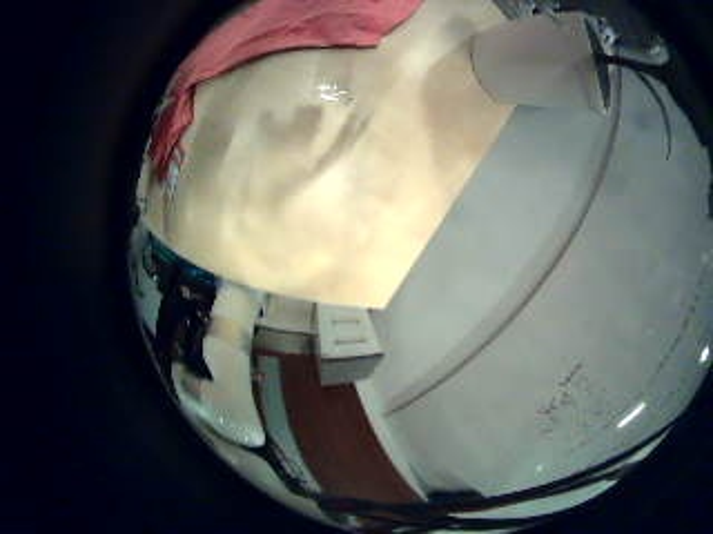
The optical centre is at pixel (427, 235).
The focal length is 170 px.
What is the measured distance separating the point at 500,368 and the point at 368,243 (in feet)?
2.345

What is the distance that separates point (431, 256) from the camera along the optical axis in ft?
3.156

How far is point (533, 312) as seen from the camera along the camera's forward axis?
529mm

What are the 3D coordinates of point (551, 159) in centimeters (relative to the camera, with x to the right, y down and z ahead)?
(55.2, -34.1, 59.7)

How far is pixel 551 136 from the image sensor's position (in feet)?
1.981

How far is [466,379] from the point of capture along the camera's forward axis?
2.009 feet

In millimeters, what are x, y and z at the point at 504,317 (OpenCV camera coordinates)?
(315, 336, 606)

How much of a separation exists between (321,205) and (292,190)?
0.049 metres

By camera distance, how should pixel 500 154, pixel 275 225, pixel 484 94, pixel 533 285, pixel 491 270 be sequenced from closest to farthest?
pixel 275 225 < pixel 484 94 < pixel 533 285 < pixel 491 270 < pixel 500 154

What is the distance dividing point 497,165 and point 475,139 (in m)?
0.590

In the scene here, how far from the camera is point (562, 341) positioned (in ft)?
1.382

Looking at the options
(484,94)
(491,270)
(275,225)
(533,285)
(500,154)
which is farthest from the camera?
(500,154)

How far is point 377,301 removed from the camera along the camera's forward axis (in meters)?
0.380

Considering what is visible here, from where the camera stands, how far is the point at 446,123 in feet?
0.829

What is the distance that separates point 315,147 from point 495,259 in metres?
0.719

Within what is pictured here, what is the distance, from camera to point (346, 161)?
0.694 ft

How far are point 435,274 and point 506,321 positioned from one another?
1.438 feet

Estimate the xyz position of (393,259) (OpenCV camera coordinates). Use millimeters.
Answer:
(-72, 50, 342)

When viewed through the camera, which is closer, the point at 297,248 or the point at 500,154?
the point at 297,248

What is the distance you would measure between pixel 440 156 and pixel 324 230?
0.763 ft

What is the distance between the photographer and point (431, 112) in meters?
0.231

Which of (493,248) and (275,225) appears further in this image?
(493,248)

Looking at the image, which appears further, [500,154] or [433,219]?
[500,154]
